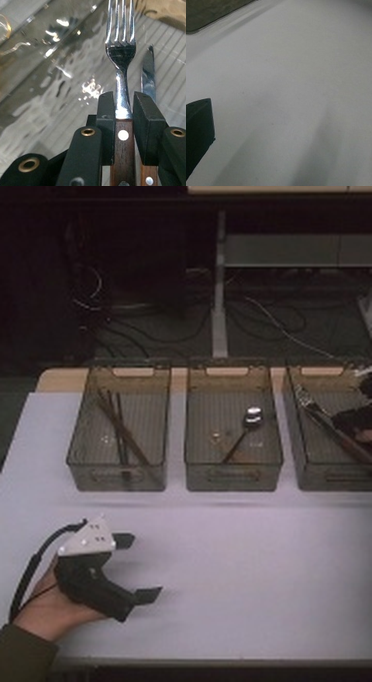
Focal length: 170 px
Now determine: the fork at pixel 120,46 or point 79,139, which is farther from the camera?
the fork at pixel 120,46
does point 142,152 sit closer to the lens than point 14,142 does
yes
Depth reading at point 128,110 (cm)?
approx. 9.2 centimetres
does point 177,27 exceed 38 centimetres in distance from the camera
no
